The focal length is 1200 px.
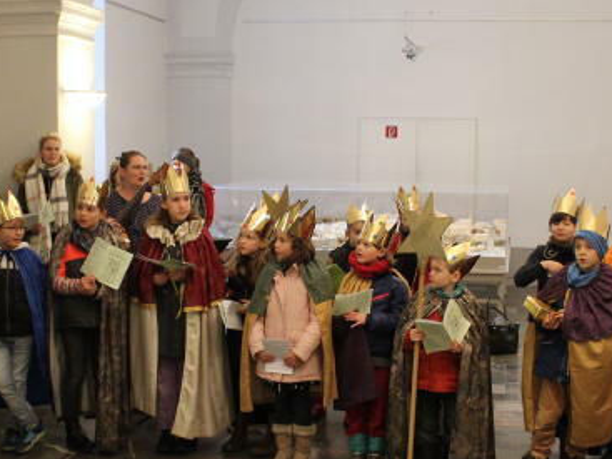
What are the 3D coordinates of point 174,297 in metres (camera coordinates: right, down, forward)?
(-0.76, 0.40, 6.93)

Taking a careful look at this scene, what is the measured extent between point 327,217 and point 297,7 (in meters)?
4.26

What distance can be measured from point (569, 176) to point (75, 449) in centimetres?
966

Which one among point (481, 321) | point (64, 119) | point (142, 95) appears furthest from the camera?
point (142, 95)

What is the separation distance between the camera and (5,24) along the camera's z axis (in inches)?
364

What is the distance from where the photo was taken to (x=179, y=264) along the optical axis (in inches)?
271

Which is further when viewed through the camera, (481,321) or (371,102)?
(371,102)

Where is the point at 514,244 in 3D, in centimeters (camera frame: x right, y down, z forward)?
(272, 20, 1561)

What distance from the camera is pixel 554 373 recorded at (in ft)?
20.5

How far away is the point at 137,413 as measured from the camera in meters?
7.80

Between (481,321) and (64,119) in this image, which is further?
(64,119)

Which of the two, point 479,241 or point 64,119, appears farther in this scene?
point 479,241

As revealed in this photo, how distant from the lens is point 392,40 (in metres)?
15.4

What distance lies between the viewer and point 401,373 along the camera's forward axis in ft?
21.0

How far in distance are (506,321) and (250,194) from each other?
5022 mm

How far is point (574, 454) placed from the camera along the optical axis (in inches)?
250

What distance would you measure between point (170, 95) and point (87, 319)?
887 centimetres

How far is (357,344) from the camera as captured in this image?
6513 millimetres

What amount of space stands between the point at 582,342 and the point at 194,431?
7.51ft

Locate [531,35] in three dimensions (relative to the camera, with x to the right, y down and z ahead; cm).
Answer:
(285, -245, 1517)

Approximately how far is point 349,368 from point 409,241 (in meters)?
0.79

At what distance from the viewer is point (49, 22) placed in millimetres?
9200

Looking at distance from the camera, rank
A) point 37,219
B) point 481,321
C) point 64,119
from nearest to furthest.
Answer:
point 481,321 < point 37,219 < point 64,119
